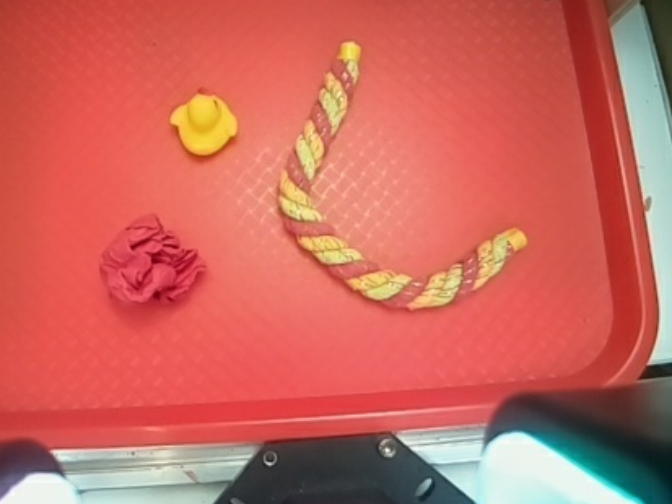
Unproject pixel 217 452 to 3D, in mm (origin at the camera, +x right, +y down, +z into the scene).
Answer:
(-62, 106, 277)

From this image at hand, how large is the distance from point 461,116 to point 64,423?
27.5cm

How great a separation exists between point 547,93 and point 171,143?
22.0 centimetres

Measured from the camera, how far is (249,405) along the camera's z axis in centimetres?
27.7

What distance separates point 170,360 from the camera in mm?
278

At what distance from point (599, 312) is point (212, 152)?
233mm

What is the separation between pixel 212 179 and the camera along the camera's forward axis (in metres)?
0.292

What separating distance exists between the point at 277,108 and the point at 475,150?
0.115m

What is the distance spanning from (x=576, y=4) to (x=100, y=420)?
1.187 feet

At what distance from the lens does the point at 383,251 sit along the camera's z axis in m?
0.297

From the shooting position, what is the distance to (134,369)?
0.905 ft

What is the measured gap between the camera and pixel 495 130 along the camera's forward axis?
1.031 feet

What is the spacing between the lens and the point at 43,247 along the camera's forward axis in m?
0.278

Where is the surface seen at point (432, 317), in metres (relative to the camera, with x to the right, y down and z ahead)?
(0.052, 0.036, 0.296)

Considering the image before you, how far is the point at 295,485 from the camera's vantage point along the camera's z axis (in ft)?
0.816

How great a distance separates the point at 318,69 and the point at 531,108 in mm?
126

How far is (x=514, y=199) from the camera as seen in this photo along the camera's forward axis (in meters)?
0.310

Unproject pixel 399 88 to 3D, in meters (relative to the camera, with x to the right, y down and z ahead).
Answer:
(0.037, -0.094, 0.311)
